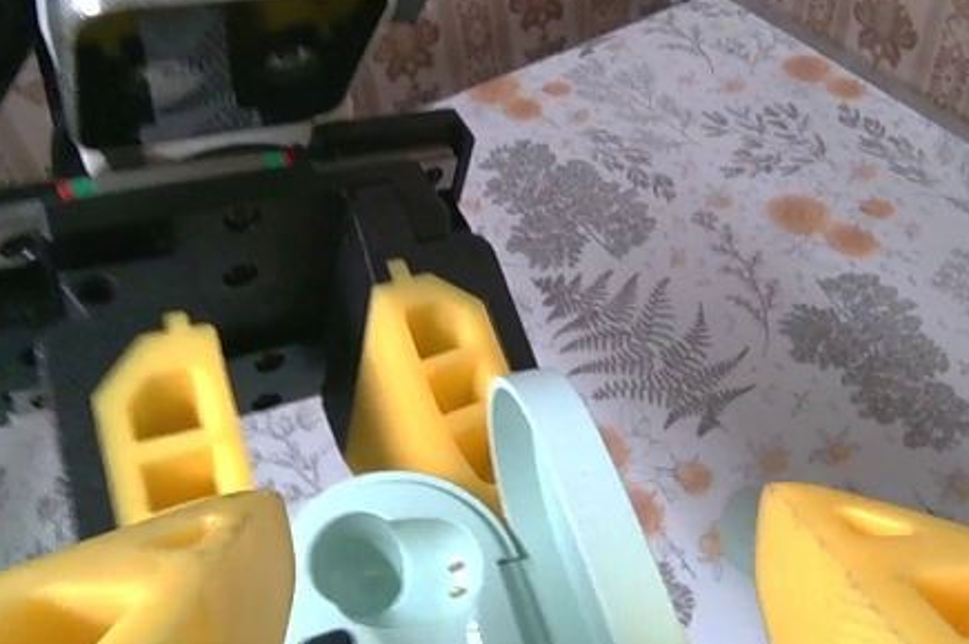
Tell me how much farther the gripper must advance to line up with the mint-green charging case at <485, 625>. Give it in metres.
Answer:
0.017
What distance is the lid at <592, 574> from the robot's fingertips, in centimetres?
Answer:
1.0
